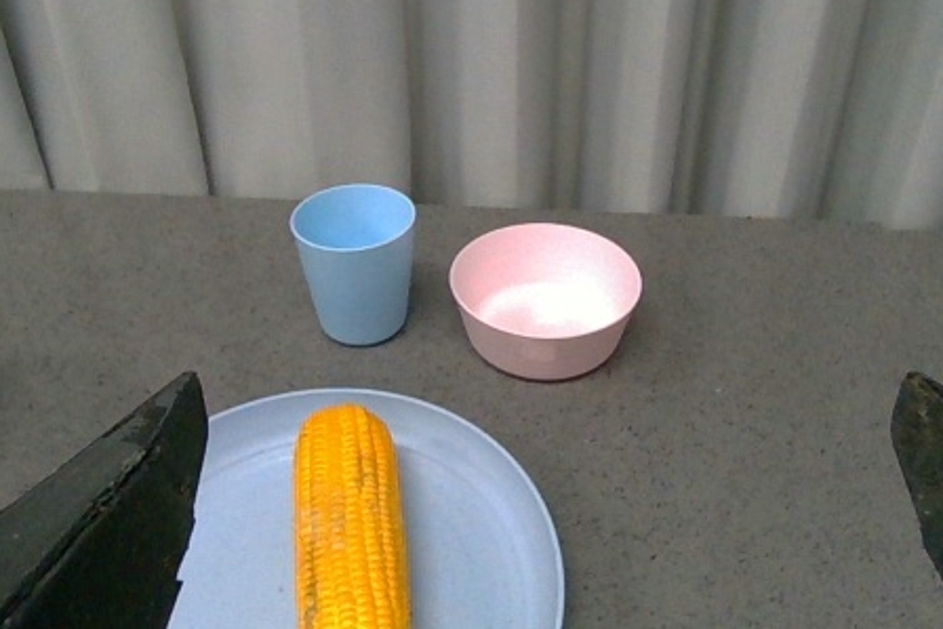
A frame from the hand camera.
Input: Which way, and how far, should the hand shift sideways to be centered on the corn?
A: 5.9 cm to the right
B: 5.9 cm to the left
Output: B: 5.9 cm to the left
Input: Camera-to-plate @ (489, 583) range?
A: 22.1 cm
B: 12.9 cm
C: 37.7 cm
Output: C: 37.7 cm
Input: The corn — how far ahead of the fingertips along the approach axis?
A: 17.9 cm
B: 30.3 cm
Output: A: 17.9 cm
Input: How far do you have to raise or lower the gripper, in its own frame, to point straight at the corn?
A: 22.3 cm up
B: 22.3 cm down
Output: B: 22.3 cm down
Input: The plate @ (489, 583): how far above or below the gripper axis, as the wrist camera sees it?
A: 26.7 cm down
B: 26.7 cm up
Output: A: 26.7 cm down
